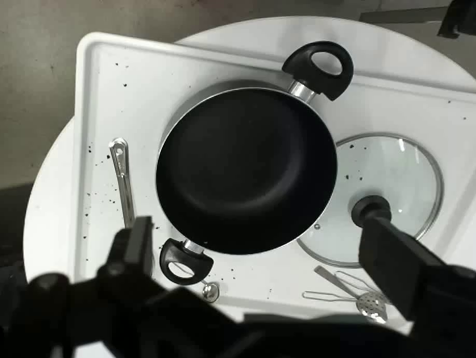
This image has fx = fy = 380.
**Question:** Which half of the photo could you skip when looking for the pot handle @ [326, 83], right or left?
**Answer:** left

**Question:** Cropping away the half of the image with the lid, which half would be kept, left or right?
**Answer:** left

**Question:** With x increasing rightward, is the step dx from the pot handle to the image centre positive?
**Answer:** no

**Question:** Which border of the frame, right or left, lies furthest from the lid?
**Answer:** left

